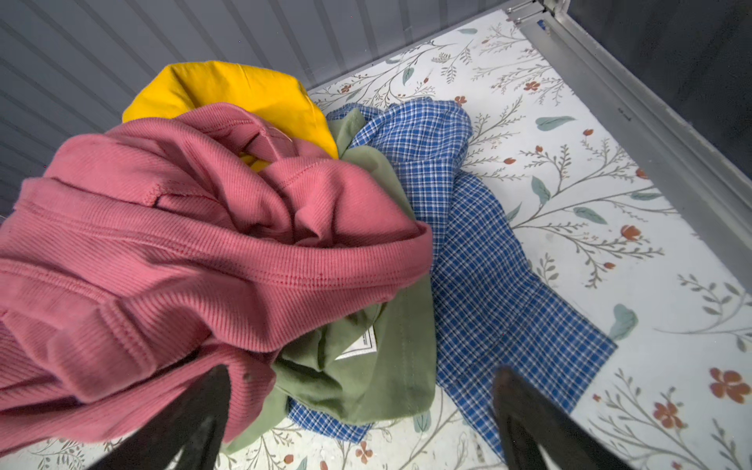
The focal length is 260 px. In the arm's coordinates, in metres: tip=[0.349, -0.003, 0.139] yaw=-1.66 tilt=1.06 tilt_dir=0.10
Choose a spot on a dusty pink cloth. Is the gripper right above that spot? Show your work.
Dusty pink cloth: at (165, 253)
Where the gripper would land: (404, 390)
Offset right in the image ≈ -0.086 m
Offset up in the image ≈ 0.050 m
Image right, in the arm's axes = (cos(yaw), sin(yaw)) = (cos(-1.66), sin(-1.66)) = (-0.089, -0.996)
Image up, in the arm's axes = (-sin(yaw), cos(yaw)) = (0.996, -0.089)
Move = offset right × image right + offset up × image up = -0.086 × (-0.089, -0.996) + 0.050 × (0.996, -0.089) = (0.057, 0.081) m
Target = tip + move = (0.349, -0.003) + (0.057, 0.081) = (0.406, 0.078) m
Length of the move = √(0.057² + 0.081²) = 0.099 m
Lined up (within 0.02 m)? 0.099 ≥ 0.02, so no
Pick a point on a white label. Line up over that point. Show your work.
White label: at (364, 346)
Where the gripper would land: (404, 390)
Offset right in the image ≈ -0.029 m
Offset up in the image ≈ 0.028 m
Image right, in the arm's axes = (cos(yaw), sin(yaw)) = (cos(-1.66), sin(-1.66)) = (-0.089, -0.996)
Image up, in the arm's axes = (-sin(yaw), cos(yaw)) = (0.996, -0.089)
Move = offset right × image right + offset up × image up = -0.029 × (-0.089, -0.996) + 0.028 × (0.996, -0.089) = (0.030, 0.026) m
Target = tip + move = (0.349, -0.003) + (0.030, 0.026) = (0.379, 0.023) m
Length of the move = √(0.030² + 0.026²) = 0.040 m
Lined up to begin with (within 0.02 m)? 0.040 ≥ 0.02, so no
